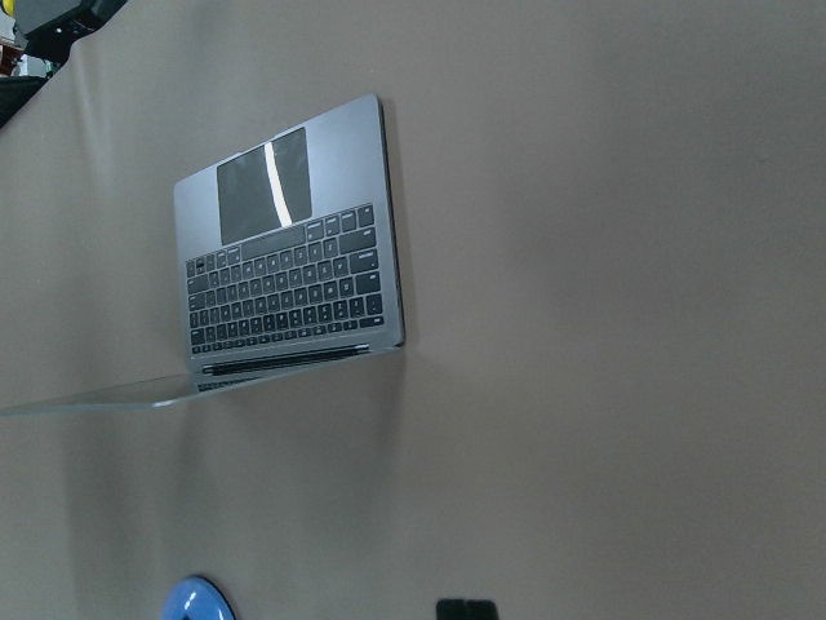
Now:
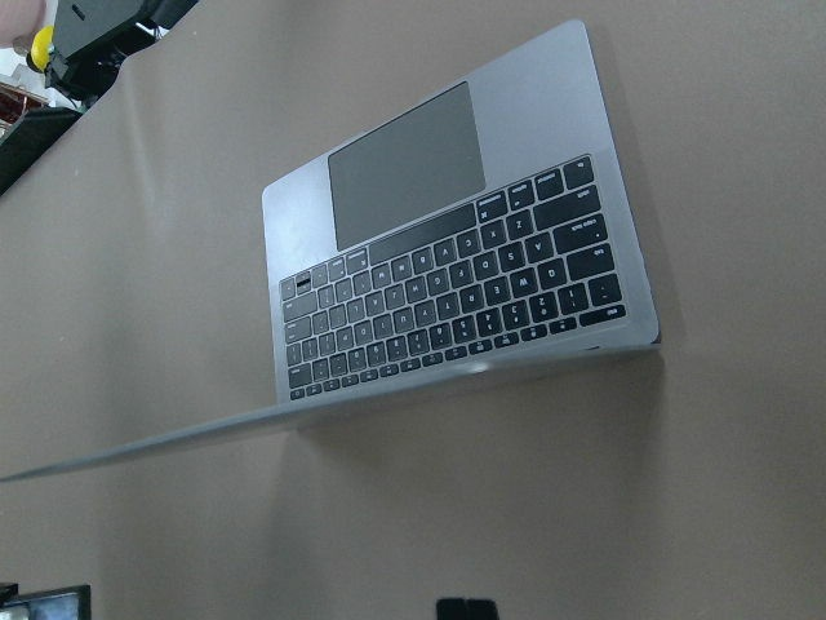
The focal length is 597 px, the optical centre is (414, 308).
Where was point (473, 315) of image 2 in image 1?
[301, 309]
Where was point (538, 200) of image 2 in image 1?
[342, 232]
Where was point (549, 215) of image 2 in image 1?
[347, 244]
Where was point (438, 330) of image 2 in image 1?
[280, 316]
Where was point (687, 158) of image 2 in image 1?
[429, 215]
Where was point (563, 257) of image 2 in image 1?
[353, 276]
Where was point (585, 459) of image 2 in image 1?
[360, 416]
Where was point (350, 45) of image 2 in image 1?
[235, 72]
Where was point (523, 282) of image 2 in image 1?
[330, 290]
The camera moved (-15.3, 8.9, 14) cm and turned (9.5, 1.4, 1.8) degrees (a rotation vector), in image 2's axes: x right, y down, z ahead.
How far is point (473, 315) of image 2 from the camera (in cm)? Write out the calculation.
Same point in image 1: (301, 309)
Lens distortion: small
Without the rotation = (301, 309) rotated by (-9.5, -1.4, -1.8) degrees = (286, 413)
Disparity in x = 286 - 473 = -187 px
Pixels from centre = 286 - 414 = -128 px
Depth = (focal length * move right - pixels from centre * move ahead) / disparity = (597 * (-15.3) - (-128) * 14) / (-187) = (-9134.1 - (-1792)) / (-187) = -7342.1 / (-187) = 39.3 cm
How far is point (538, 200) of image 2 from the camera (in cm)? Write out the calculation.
Same point in image 1: (342, 232)
Lens distortion: small
Without the rotation = (342, 232) rotated by (-9.5, -1.4, -1.8) degrees = (327, 334)
Disparity in x = 327 - 538 = -211 px
Pixels from centre = 327 - 414 = -87 px
Depth = (focal length * move right - pixels from centre * move ahead) / disparity = (597 * (-15.3) - (-87) * 14) / (-211) = (-9134.1 - (-1218)) / (-211) = -7916.1 / (-211) = 37.5 cm
